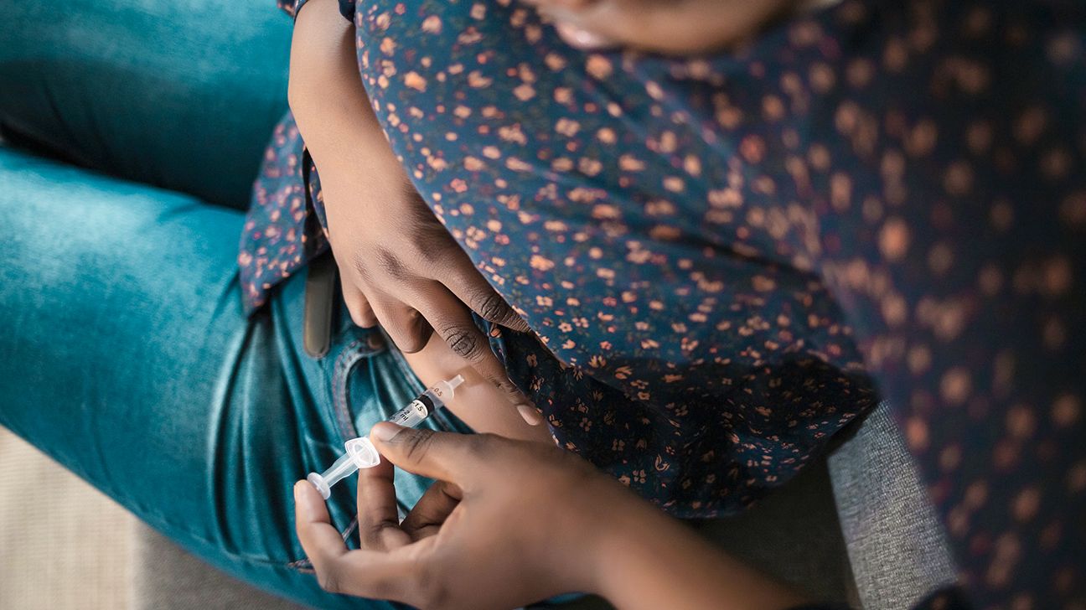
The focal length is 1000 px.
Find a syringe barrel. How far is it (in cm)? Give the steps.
Position in the image: (426, 403)
Edge pixels: (395, 423), (462, 378)
Span in pixels = √((462 − 395)² + (423 − 378)²) = 81 px
Physical span ≈ 4.3 cm
Depth = focal length × physical span ÷ span in pixels = 1000 × 4.3 ÷ 81 = 53.1 cm
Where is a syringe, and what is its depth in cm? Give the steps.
Position in the image: (367, 448)
Edge pixels: (316, 488), (462, 375)
Span in pixels = √((462 − 316)² + (488 − 375)²) = 185 px
Physical span ≈ 9.5 cm
Depth = focal length × physical span ÷ span in pixels = 1000 × 9.5 ÷ 185 = 51.4 cm
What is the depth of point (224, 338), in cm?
57.0
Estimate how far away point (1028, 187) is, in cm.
29.8
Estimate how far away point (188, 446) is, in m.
0.549
